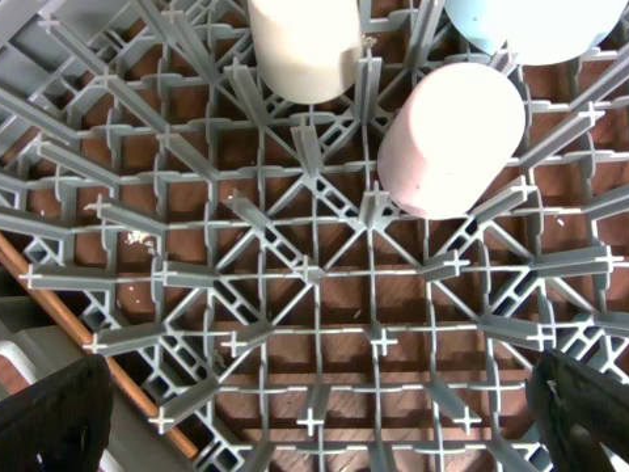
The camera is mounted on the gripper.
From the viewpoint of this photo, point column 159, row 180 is 0.30 m away.
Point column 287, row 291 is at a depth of 0.30 m.
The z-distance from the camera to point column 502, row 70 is 0.24 m.
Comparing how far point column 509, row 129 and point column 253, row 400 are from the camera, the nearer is point column 509, row 129.
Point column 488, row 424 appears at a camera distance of 0.28 m.
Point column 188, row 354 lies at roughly 0.29 m from the camera.
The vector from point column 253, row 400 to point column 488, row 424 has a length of 0.16 m.
